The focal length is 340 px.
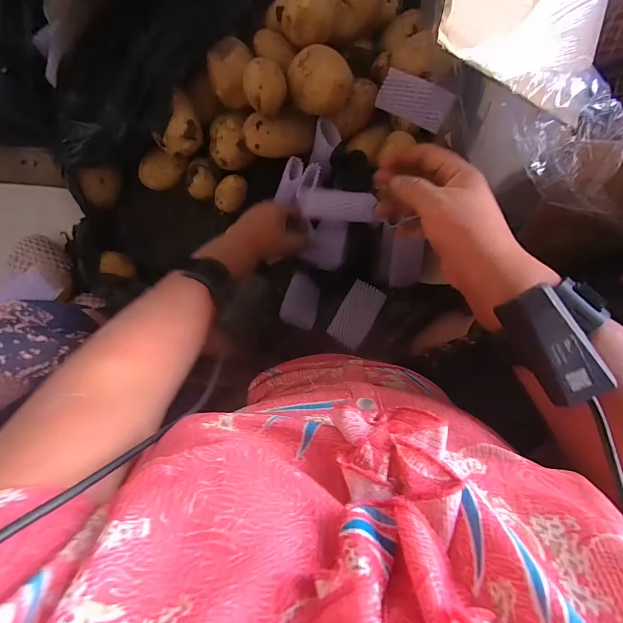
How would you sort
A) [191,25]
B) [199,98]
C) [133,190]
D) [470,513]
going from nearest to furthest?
1. [470,513]
2. [191,25]
3. [199,98]
4. [133,190]

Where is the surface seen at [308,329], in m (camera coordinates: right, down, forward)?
(-0.005, 0.029, 0.547)

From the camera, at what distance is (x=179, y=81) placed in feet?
1.680

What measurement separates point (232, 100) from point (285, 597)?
23.62 inches

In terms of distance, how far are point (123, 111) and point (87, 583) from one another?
23.72 inches

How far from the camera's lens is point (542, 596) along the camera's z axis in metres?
0.126

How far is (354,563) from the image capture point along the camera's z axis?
0.140 m

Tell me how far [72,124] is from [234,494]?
0.646m

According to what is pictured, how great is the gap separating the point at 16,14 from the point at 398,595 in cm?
79.9

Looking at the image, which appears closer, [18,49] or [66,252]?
[18,49]

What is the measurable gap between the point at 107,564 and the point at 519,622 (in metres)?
0.158

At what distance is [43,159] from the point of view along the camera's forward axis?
65.8 centimetres

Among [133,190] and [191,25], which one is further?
[133,190]

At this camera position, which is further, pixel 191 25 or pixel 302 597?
pixel 191 25

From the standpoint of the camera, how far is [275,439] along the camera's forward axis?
0.206m

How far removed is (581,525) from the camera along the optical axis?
0.527 feet

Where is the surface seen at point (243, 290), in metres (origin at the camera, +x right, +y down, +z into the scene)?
(-0.078, -0.024, 0.391)

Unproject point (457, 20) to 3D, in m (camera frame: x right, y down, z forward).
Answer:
(0.084, -0.166, 0.195)

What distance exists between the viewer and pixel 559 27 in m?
0.252

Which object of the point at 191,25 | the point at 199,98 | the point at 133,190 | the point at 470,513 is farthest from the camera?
the point at 133,190

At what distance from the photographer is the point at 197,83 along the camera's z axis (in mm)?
530

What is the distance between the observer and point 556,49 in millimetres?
253

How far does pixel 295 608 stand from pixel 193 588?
0.041m
